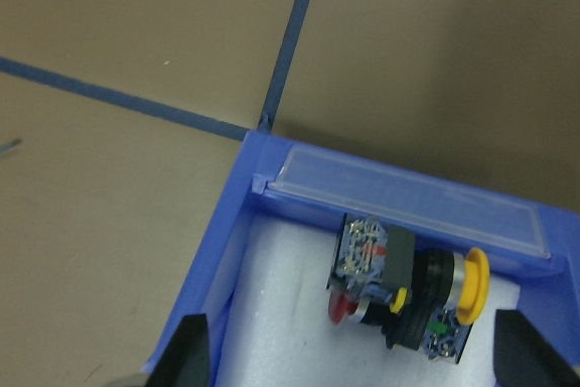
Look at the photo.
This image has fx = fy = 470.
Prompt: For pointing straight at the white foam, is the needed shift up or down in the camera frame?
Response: down

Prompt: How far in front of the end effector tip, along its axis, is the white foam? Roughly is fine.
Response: 5 inches

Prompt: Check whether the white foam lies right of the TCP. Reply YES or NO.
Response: NO

